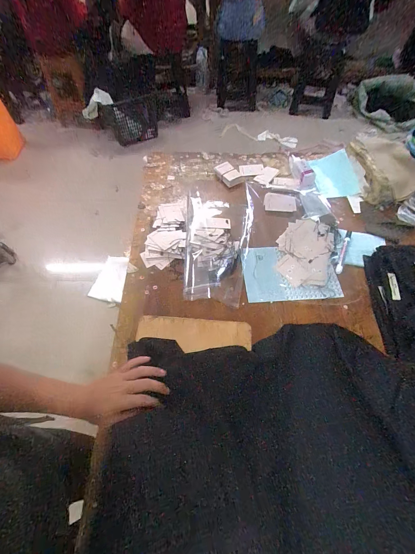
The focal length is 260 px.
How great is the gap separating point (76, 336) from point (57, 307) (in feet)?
0.64

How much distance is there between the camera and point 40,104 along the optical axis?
214.7 cm

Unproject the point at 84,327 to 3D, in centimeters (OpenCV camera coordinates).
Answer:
(-68.7, 28.3, 144.1)

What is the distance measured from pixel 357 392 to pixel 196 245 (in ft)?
1.59

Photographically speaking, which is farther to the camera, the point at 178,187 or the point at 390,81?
the point at 390,81

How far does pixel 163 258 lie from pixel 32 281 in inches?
47.82

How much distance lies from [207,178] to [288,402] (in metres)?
0.66

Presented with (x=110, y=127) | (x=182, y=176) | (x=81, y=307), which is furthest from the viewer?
(x=110, y=127)

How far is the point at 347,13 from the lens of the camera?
1688mm

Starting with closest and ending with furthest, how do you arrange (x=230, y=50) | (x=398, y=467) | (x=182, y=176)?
(x=398, y=467) < (x=182, y=176) < (x=230, y=50)

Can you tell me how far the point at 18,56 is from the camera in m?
1.96

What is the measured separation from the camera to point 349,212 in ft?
2.43

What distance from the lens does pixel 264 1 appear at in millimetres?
1577

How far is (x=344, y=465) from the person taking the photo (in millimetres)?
458

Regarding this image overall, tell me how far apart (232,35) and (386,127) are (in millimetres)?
1281

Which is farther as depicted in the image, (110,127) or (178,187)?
(110,127)

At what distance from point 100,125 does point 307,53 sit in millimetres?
1639

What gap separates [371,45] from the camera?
6.098ft

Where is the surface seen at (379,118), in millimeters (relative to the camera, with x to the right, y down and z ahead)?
(1270, -1169, 1900)

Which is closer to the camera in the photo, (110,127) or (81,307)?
(81,307)

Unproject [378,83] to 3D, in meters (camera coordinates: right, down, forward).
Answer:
(1.266, -1.424, 1.897)

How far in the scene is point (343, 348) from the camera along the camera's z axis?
1.797 feet

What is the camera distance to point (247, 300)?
2.038 feet
